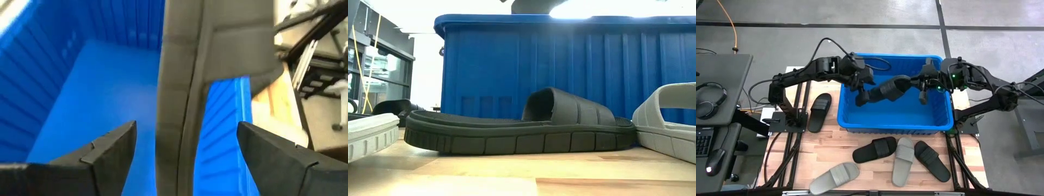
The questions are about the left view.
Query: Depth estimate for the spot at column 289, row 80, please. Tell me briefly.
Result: 59.3 cm, roughly.
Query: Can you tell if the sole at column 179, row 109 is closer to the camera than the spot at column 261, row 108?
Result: yes
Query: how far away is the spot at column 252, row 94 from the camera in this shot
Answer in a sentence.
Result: The spot at column 252, row 94 sits about 52.1 cm away.
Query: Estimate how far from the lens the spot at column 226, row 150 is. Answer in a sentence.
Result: It's 30.4 cm away.
